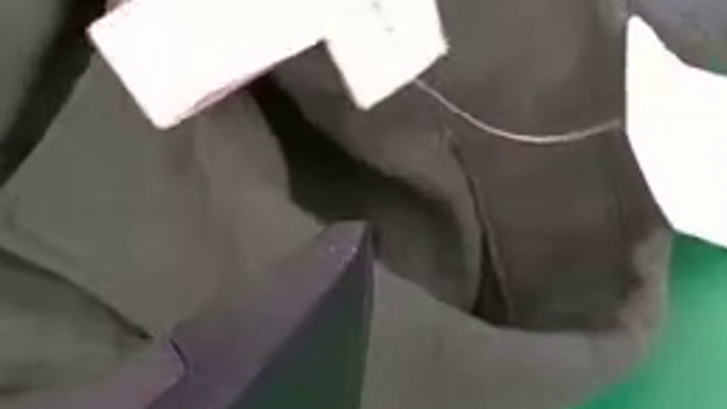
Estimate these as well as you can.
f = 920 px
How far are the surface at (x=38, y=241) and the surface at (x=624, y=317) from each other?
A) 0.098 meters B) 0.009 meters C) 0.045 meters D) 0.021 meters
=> A) 0.098 meters
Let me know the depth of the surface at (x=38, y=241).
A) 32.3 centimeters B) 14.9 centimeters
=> B) 14.9 centimeters
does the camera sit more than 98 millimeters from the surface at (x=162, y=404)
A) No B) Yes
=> A) No
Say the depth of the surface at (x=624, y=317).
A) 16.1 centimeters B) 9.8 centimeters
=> A) 16.1 centimeters
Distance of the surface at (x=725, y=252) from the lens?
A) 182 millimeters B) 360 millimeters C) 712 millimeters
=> A) 182 millimeters
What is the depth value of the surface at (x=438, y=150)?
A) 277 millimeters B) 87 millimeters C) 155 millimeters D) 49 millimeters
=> C) 155 millimeters
